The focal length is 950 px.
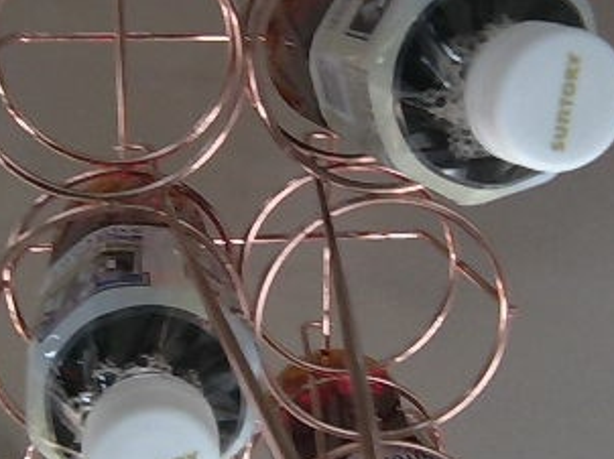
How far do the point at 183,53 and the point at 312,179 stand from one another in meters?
0.09

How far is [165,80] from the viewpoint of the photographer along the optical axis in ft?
1.60

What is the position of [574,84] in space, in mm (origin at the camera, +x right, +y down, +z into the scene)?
(55, -30, 196)

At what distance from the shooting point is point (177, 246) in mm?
324

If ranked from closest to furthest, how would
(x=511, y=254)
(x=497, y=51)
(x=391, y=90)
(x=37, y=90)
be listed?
(x=497, y=51), (x=391, y=90), (x=37, y=90), (x=511, y=254)

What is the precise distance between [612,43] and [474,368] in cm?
19.4

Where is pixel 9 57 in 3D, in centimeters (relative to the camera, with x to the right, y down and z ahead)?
(-15.2, -8.8, 48.1)

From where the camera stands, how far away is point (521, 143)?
197mm

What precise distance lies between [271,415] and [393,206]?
305 mm

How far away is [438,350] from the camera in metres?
0.54

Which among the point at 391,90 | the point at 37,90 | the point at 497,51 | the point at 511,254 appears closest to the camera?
the point at 497,51

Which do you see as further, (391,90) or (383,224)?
(383,224)

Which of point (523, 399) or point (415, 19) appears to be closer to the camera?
point (415, 19)

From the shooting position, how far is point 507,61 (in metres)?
0.20

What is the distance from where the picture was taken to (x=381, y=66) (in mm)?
233

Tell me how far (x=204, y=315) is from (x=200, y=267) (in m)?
0.05

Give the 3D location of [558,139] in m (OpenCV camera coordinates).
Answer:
(0.052, -0.019, 0.198)

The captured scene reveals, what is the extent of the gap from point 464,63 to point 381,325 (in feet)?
1.10

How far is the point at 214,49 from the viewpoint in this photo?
0.48 meters

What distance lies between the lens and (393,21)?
235mm

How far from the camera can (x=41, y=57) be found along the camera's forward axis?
482 millimetres

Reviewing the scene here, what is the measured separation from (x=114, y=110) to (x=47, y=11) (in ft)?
0.19

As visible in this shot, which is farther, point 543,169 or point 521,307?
point 521,307
